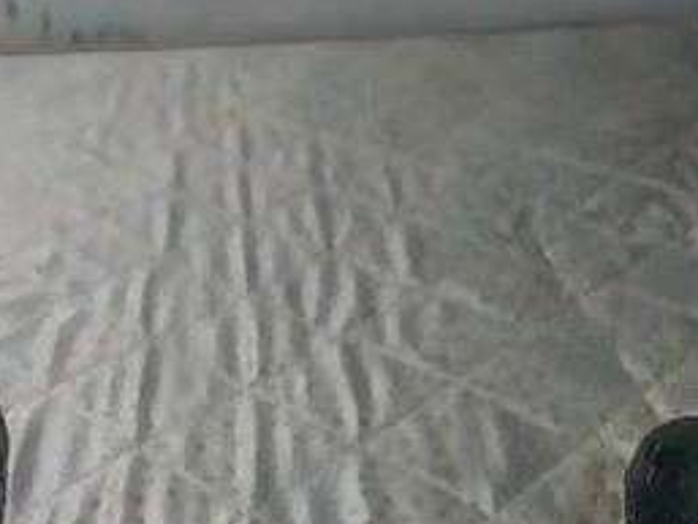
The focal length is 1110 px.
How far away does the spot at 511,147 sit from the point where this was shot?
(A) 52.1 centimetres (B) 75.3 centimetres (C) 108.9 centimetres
C
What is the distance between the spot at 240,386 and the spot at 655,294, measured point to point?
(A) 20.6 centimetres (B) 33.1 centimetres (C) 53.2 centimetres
B
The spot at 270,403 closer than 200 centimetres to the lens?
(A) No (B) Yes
B
